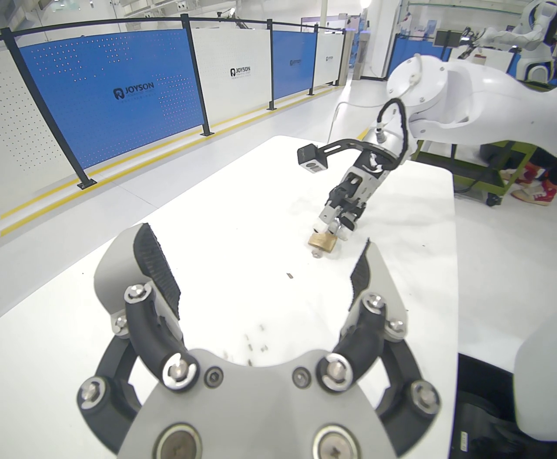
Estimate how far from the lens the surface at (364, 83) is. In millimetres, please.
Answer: 4684
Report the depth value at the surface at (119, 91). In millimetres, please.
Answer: 1699
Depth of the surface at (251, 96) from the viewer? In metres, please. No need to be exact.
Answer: 2.95
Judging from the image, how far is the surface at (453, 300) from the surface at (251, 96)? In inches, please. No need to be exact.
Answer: 134
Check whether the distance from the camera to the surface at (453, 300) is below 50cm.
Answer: Yes
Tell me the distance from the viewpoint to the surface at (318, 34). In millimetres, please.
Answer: 3420
